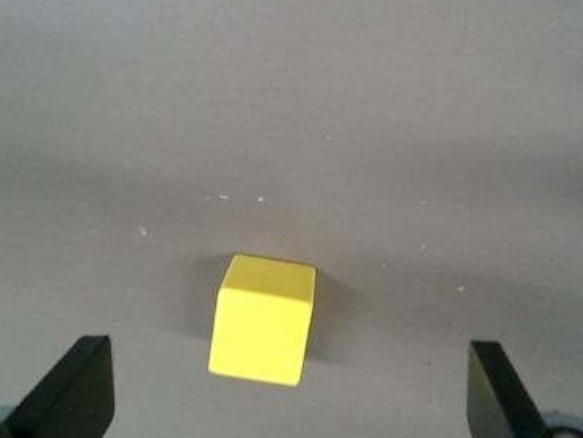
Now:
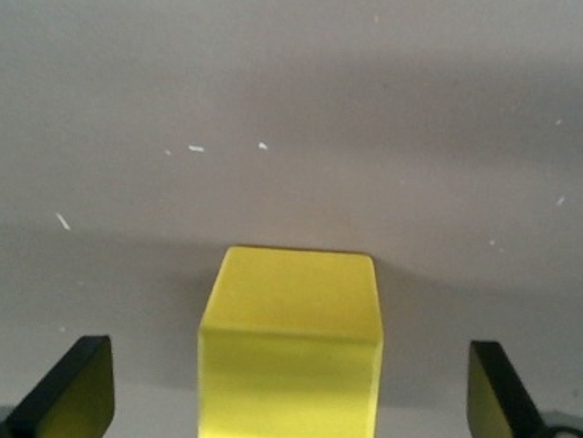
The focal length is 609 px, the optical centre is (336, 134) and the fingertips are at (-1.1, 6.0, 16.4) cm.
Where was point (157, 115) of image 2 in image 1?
[204, 176]
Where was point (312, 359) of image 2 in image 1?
[277, 313]
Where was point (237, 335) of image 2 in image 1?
[241, 295]
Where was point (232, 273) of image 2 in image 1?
[237, 267]
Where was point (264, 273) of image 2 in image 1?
[254, 269]
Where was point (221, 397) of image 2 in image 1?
[227, 329]
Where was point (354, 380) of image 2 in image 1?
[297, 327]
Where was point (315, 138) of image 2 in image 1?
[290, 198]
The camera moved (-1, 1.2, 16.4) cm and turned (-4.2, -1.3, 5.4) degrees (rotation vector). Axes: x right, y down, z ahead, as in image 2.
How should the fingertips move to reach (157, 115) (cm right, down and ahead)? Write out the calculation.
In image 1: (204, 176)
Lens distortion: small
With the camera's turn undone = (204, 176) rotated by (4.2, 1.3, -5.4) degrees = (221, 143)
Disparity in x = 221 − 157 = 64 px
Pixels from centre = 221 − 336 = -115 px
Depth = (focal length × move right − pixels from centre × move ahead) ÷ disparity = (609 × (-1) − (-115) × 16.4) ÷ 64 = (-609 − (-1886)) ÷ 64 = 1277 ÷ 64 = 20.0 cm
Right of the camera = (x − centre x) × depth ÷ focal length = (157 − 336) × 20.0 ÷ 609 = -5.9 cm
Down from the camera = (y − centre y) × depth ÷ focal length = (115 − 134) × 20.0 ÷ 609 = -0.6 cm
Offset = (right, down, depth) − fingertips = (-5.9, -0.6, 20.0) − (-1.1, 6.0, 16.4) = (-4.8, -6.6, 3.6) cm
Would the fingertips close on that exact spot? no
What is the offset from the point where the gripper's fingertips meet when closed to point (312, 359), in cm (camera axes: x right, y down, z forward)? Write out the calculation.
In image 1: (277, 313)
Lens distortion: small
With the camera's turn undone = (277, 313) rotated by (4.2, 1.3, -5.4) degrees = (307, 269)
Disparity in y = 269 − 359 = -90 px
Pixels from centre = 269 − 134 = 135 px
Depth = (focal length × move down − pixels from centre × move ahead) ÷ disparity = (609 × 1.2 − 135 × 16.4) ÷ (-90) = (730.8 − 2214) ÷ (-90) = -1483.2 ÷ (-90) = 16.5 cm
Right of the camera = (x − centre x) × depth ÷ focal length = (312 − 336) × 16.5 ÷ 609 = -0.7 cm
Down from the camera = (y − centre y) × depth ÷ focal length = (359 − 134) × 16.5 ÷ 609 = 6.1 cm
Offset = (right, down, depth) − fingertips = (-0.7, 6.1, 16.5) − (-1.1, 6.0, 16.4) = (0.4, 0.1, 0.1) cm
Would the fingertips close on that exact spot? yes
